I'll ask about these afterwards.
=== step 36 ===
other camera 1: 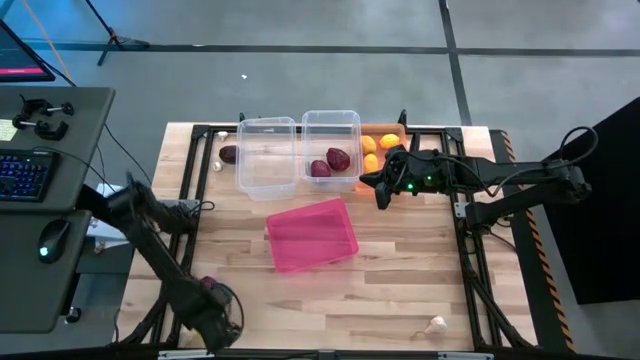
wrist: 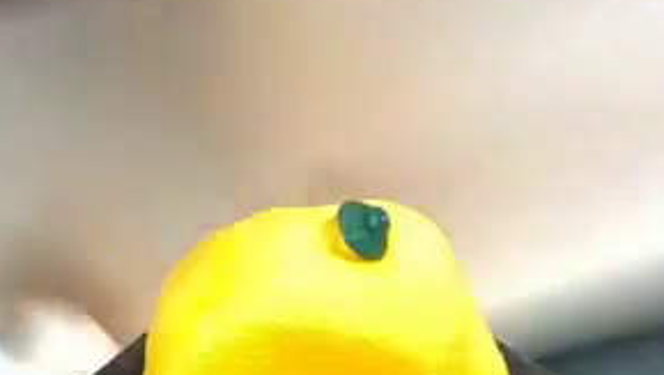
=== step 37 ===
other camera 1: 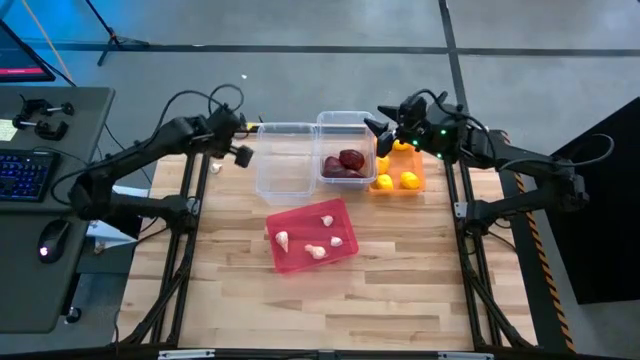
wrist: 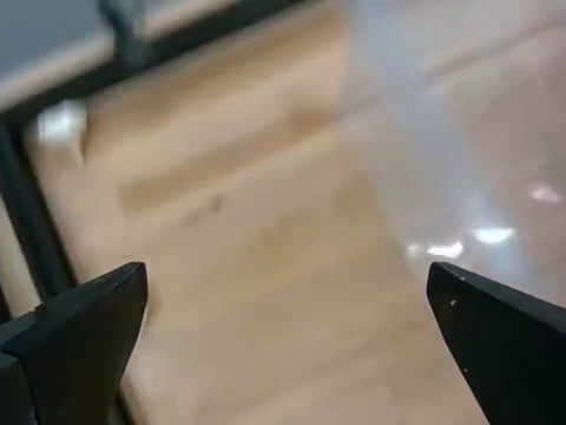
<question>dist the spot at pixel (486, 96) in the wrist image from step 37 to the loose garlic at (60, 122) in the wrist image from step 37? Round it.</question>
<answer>~12 inches</answer>
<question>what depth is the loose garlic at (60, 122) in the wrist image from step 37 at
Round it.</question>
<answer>Approximately 10 inches.</answer>
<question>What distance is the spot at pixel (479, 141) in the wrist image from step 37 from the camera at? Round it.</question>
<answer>I'd say 11 inches.</answer>
